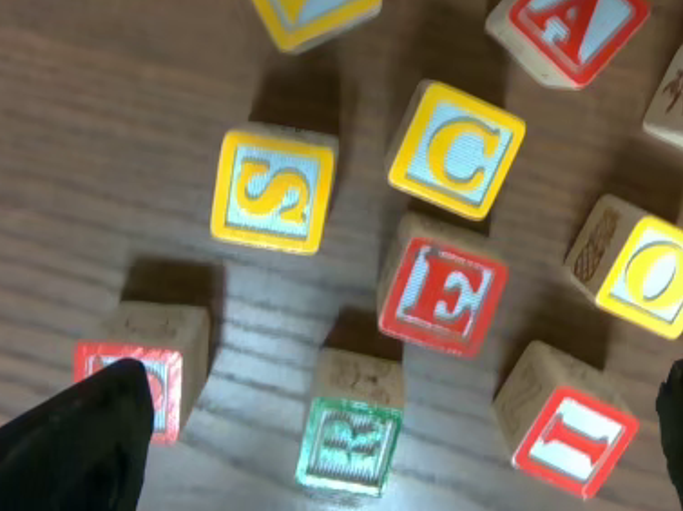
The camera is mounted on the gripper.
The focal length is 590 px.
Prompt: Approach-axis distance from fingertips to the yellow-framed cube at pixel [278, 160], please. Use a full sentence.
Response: For the fingertips to be even with the yellow-framed cube at pixel [278, 160], the arm must advance 7.3 centimeters.

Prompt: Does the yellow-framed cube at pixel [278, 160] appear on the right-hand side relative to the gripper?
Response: No

